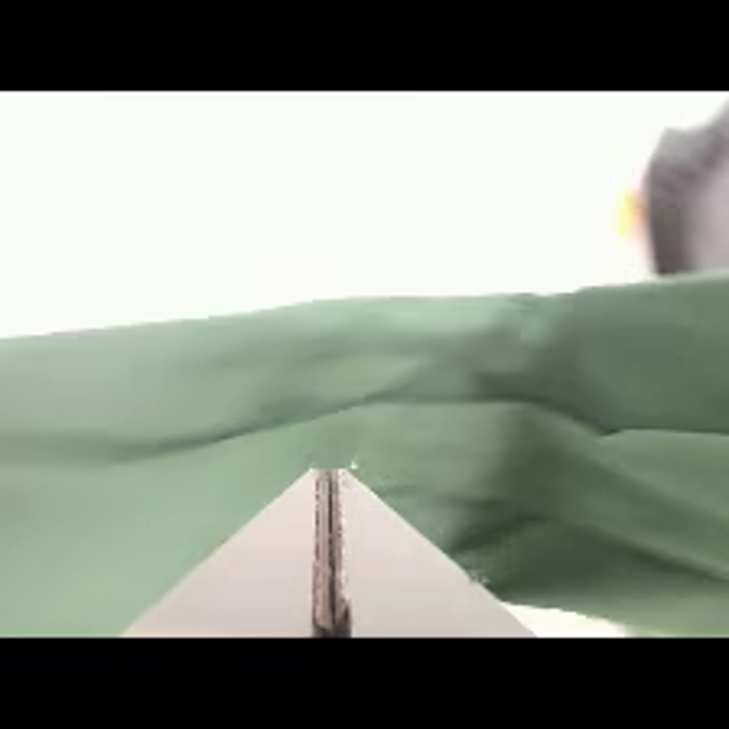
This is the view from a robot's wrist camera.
**Of point x=261, y=271 and point x=473, y=183, which lies nearer to the camera?**
point x=261, y=271

**Of point x=21, y=291 and point x=301, y=265, which lies nearer to the camera?**
point x=21, y=291

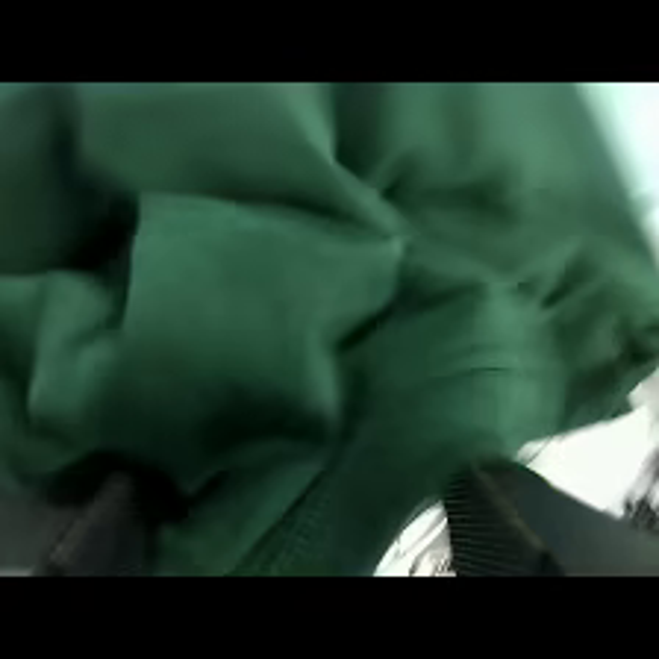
**Of point x=583, y=463 and point x=419, y=539, which lies nearer to the camera?**
point x=419, y=539

